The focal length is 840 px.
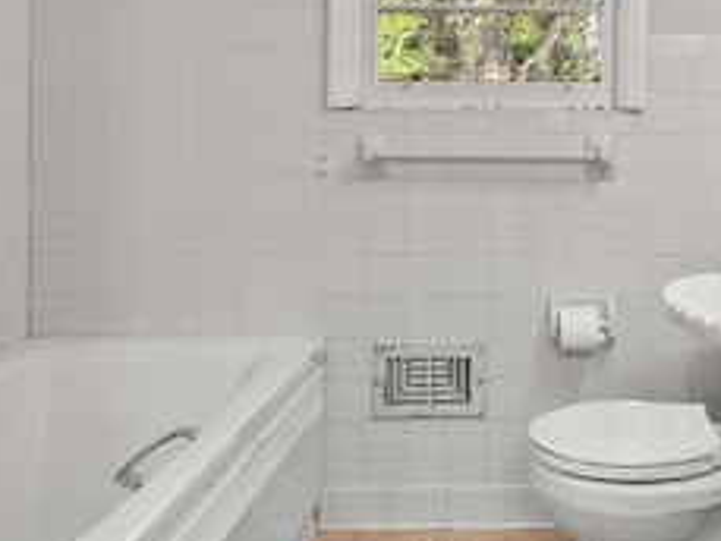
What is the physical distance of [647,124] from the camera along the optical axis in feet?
7.19

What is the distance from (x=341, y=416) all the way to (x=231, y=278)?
49 centimetres

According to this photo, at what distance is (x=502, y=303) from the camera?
7.57 feet

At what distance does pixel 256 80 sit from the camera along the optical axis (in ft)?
7.76

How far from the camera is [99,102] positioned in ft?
8.01

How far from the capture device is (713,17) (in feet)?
6.98

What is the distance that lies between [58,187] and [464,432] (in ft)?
4.26

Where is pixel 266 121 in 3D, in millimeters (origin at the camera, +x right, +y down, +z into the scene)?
(-235, -422, 2375)

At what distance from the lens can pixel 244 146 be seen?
94.3 inches

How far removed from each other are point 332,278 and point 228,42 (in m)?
0.71

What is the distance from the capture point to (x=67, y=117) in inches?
96.9

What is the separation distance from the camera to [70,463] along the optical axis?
2356 millimetres

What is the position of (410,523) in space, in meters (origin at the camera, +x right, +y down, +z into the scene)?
(0.17, 0.68, 2.41)

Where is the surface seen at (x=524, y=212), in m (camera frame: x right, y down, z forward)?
(0.46, -0.17, 2.27)

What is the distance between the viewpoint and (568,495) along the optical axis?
65.7 inches

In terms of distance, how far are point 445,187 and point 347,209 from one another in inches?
10.9

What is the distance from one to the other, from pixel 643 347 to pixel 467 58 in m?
0.95

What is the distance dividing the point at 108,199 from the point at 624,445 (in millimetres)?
1539
